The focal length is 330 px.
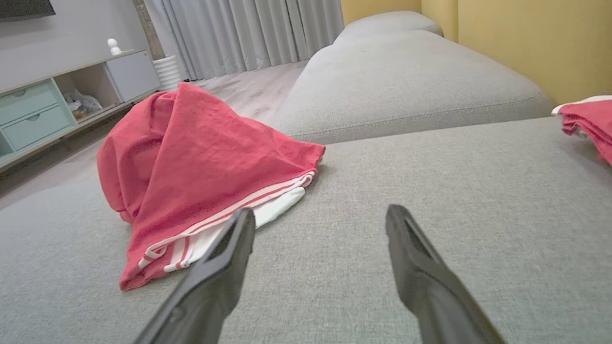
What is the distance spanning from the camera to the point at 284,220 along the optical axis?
0.281 m

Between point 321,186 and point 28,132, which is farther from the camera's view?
point 28,132

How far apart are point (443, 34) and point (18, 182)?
251.7 cm

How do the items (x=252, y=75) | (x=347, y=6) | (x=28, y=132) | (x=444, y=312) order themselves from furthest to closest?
(x=252, y=75)
(x=347, y=6)
(x=28, y=132)
(x=444, y=312)

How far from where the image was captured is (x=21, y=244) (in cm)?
36.5

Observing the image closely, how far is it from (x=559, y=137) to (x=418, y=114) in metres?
0.275

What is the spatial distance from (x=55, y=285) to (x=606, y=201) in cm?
44.7

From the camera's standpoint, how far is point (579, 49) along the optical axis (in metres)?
0.522

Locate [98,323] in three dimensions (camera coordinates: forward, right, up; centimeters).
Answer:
(22.7, -14.8, -10.8)

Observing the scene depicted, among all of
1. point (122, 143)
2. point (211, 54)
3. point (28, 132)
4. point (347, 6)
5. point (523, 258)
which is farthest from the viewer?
point (211, 54)

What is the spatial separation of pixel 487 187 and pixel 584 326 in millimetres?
132

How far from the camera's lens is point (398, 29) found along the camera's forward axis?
166.7 centimetres

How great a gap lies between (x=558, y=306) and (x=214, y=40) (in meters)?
4.106

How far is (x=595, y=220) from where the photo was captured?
0.210m

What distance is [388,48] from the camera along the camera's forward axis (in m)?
1.038

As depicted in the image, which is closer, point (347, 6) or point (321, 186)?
point (321, 186)

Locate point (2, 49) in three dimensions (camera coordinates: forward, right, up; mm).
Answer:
(2121, -1962, 796)

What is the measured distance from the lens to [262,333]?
0.190 meters

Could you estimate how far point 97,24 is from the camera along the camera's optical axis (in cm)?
285.8

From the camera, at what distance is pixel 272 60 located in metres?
3.761

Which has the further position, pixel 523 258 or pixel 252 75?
pixel 252 75

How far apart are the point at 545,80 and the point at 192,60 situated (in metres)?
3.924

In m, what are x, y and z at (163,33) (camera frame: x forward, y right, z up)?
(3.627, -1.535, 1.491)
